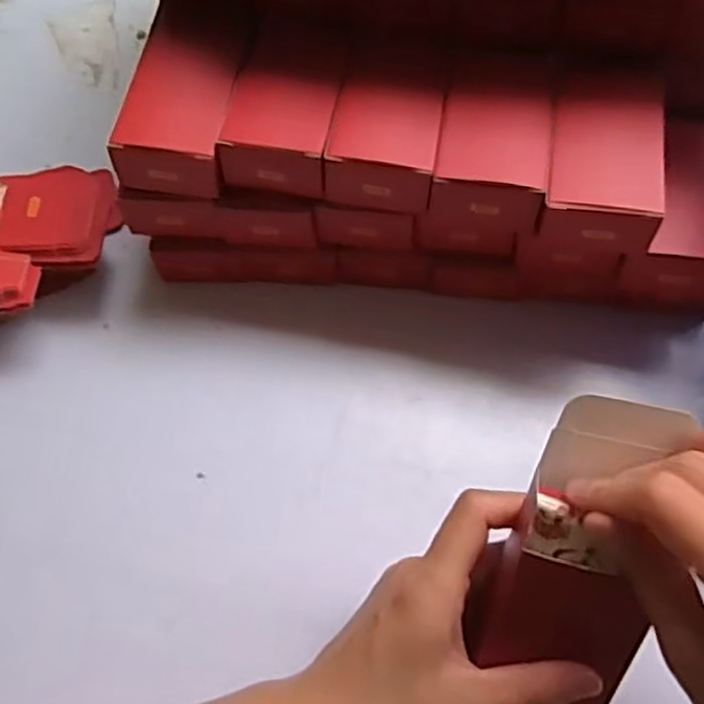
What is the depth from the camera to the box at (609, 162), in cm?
35.6
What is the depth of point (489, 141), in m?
0.350
